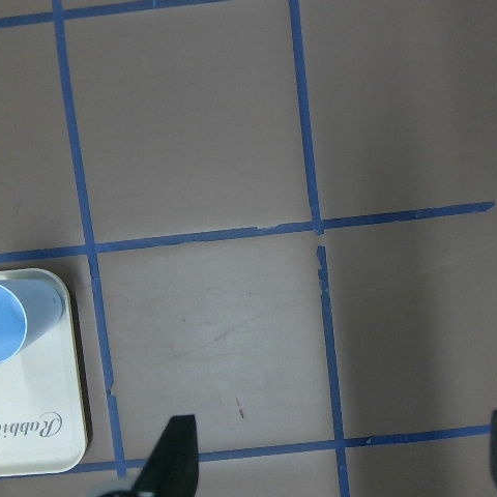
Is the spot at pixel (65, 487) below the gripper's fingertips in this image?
yes
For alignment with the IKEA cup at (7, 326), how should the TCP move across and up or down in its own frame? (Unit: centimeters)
31.2 cm to the left, 5.5 cm down
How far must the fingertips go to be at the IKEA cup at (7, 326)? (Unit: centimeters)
44.5 cm
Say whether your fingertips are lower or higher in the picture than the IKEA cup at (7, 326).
lower
